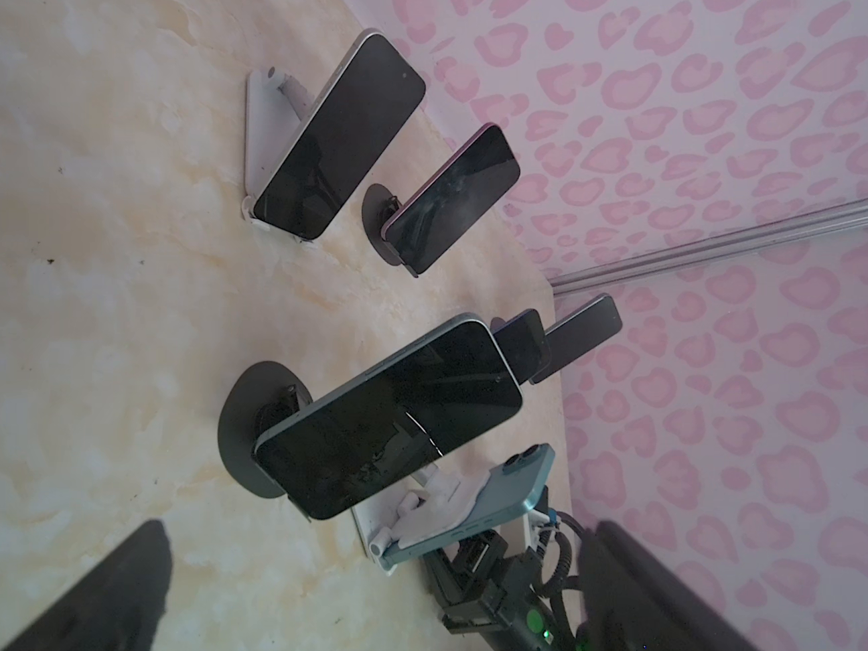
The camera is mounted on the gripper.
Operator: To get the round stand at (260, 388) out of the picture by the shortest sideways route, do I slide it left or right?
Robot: left
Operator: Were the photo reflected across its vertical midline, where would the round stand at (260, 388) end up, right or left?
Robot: right
